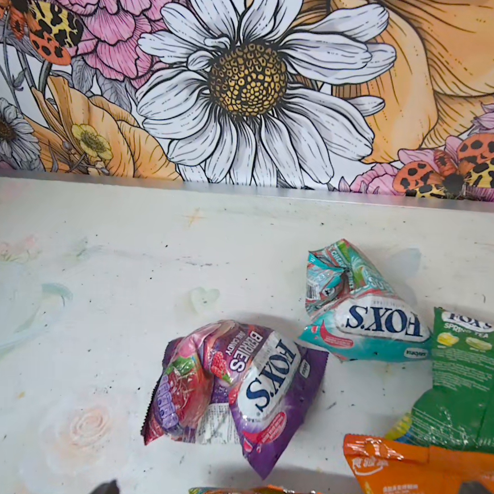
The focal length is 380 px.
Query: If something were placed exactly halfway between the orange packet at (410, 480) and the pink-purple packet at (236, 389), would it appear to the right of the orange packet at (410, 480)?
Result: no
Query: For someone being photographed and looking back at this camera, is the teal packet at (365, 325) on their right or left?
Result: left
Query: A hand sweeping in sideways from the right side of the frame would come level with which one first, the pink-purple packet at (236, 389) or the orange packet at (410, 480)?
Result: the orange packet
